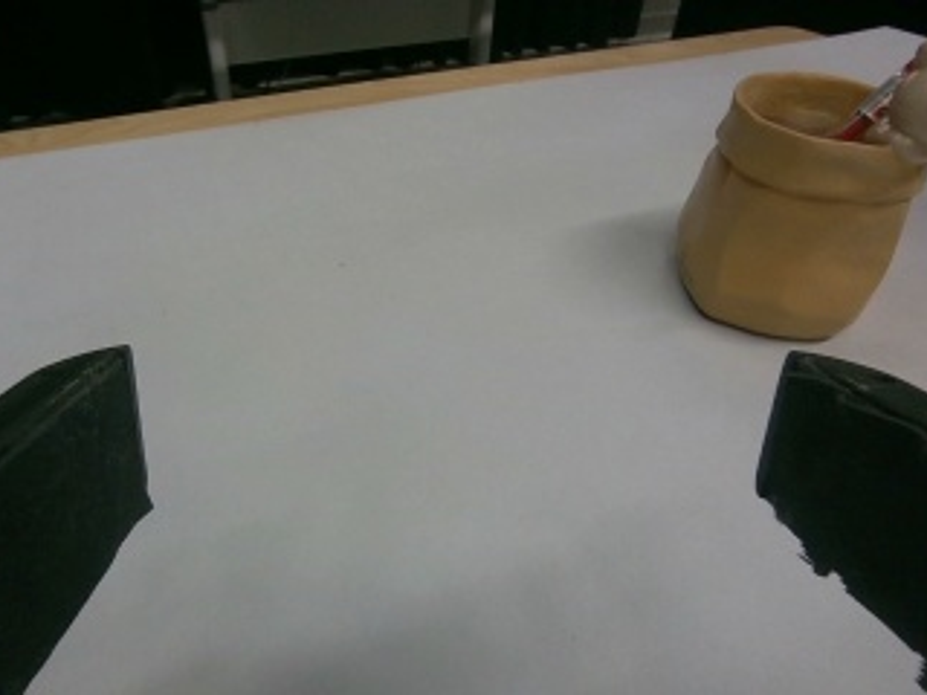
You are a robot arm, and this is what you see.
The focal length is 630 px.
### What's the physical length of the pot at [798, 209] (m)? Round it. Format: JSON
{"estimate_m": 0.11}

